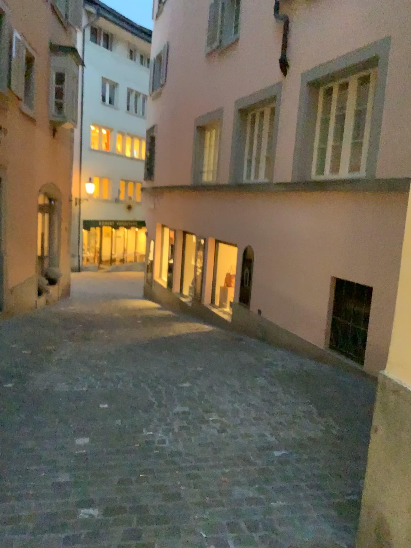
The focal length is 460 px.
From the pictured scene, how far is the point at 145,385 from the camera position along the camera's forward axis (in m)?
4.56

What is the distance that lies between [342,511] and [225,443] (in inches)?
39.6

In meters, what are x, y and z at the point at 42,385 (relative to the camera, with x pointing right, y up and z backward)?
(-1.58, -1.15, -4.47)

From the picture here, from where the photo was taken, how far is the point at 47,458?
9.61 feet

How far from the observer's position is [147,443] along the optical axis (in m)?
3.19

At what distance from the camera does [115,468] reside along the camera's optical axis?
2811mm

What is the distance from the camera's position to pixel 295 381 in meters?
4.78

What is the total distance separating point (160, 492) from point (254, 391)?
1983mm

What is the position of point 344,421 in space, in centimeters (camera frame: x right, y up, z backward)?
(113, -124, -368)

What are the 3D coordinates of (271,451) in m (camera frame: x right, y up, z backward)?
(0.45, -1.24, -3.08)

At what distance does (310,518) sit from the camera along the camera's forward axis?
2330 mm

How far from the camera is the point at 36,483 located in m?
2.61

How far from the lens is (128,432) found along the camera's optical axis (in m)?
3.37

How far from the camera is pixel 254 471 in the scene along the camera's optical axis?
9.20 feet
